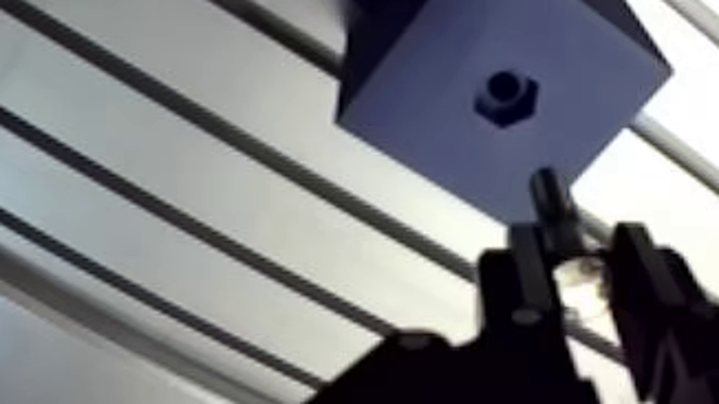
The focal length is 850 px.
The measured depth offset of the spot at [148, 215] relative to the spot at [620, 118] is 4 inches.
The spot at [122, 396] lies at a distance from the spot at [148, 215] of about 4 inches.
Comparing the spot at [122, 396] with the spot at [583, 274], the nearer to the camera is the spot at [583, 274].
